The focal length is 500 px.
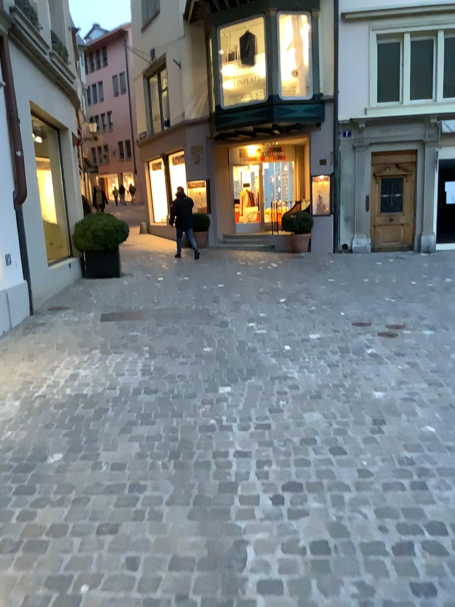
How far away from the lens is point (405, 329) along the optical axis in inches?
194

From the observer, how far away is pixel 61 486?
234cm

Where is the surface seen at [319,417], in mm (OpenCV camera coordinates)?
(560, 722, 3014)

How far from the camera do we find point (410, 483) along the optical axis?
2293mm

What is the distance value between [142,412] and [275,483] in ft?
3.65

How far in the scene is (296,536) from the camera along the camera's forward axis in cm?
197

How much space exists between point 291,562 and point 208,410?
1408mm

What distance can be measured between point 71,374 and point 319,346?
6.98 feet

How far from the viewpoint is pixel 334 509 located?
6.95 feet

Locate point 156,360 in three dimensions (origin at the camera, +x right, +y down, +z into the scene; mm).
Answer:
(-579, 525, 4148)

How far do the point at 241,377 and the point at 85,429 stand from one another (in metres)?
1.26

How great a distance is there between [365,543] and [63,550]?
3.75 ft

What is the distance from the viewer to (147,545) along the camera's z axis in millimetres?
1930

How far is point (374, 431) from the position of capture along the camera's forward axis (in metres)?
2.81

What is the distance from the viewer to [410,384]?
3525 millimetres

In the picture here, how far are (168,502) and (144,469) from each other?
314mm

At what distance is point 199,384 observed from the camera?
361cm

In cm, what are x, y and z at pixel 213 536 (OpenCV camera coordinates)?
(-5, 94, 198)
